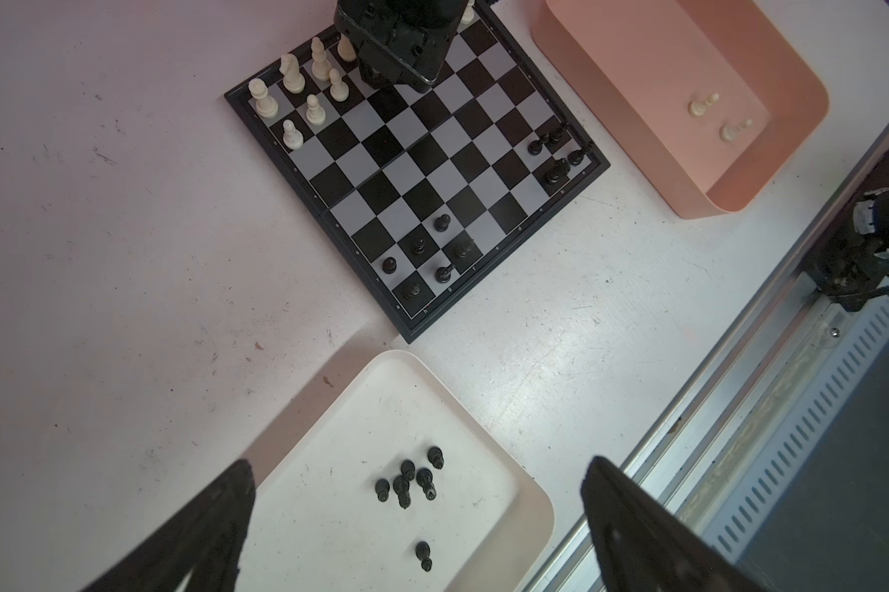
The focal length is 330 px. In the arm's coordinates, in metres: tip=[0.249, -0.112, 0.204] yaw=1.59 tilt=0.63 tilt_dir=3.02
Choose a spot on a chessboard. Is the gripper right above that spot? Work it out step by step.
Chessboard: pixel (405, 157)
Going straight down, the gripper lands at: (389, 394)
Gap right in the image ≈ 0.013 m
Gap up in the image ≈ 0.191 m
Image right, in the arm's axes = (cos(yaw), sin(yaw)) = (cos(1.59), sin(1.59)) = (-0.019, 1.000)
Image up, in the arm's axes = (-sin(yaw), cos(yaw)) = (-1.000, -0.019)
Move = gap right × image right + gap up × image up = 0.013 × (-0.019, 1.000) + 0.191 × (-1.000, -0.019) = (-0.191, 0.009) m
New position = tip + move = (0.249, -0.112) + (-0.191, 0.009) = (0.058, -0.103) m
Length of the move = √((-0.191)² + 0.009²) = 0.191 m
Lined up (within 0.02 m)? 0.191 ≥ 0.02, so no
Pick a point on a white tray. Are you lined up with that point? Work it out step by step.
White tray: pixel (329, 541)
Going straight down, the gripper lands at: (389, 394)
Gap right in the image ≈ -0.047 m
Gap up in the image ≈ -0.106 m
Image right, in the arm's axes = (cos(yaw), sin(yaw)) = (cos(1.59), sin(1.59)) = (-0.019, 1.000)
Image up, in the arm's axes = (-sin(yaw), cos(yaw)) = (-1.000, -0.019)
Move = gap right × image right + gap up × image up = -0.047 × (-0.019, 1.000) + (-0.106) × (-1.000, -0.019) = (0.107, -0.045) m
New position = tip + move = (0.249, -0.112) + (0.107, -0.045) = (0.356, -0.157) m
Length of the move = √(0.107² + (-0.045)²) = 0.116 m
Lined up (within 0.02 m)? 0.116 ≥ 0.02, so no
